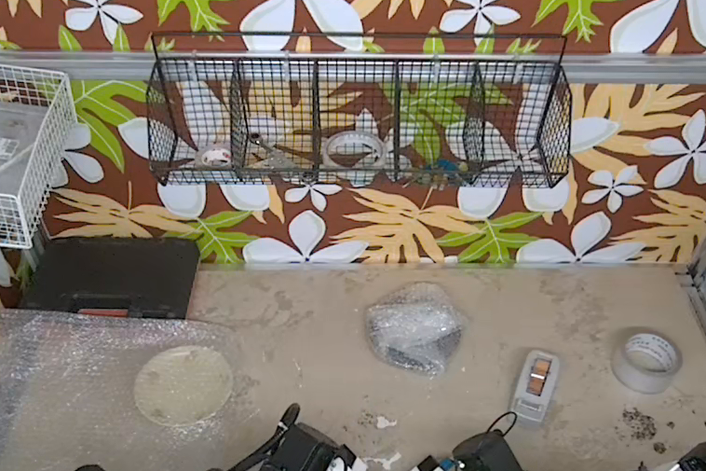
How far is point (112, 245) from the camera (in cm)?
120.9
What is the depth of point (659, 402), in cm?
105.8
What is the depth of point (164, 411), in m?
1.022
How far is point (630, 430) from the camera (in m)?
1.023
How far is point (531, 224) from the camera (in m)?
1.198
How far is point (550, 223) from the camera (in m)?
1.198
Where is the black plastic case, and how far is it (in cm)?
(131, 276), 121.0 cm
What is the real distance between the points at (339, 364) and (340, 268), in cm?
23.1
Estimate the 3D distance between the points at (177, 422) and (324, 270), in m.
0.404
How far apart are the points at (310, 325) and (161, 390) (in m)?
0.269
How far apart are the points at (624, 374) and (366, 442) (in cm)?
41.7
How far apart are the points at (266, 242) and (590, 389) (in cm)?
60.3
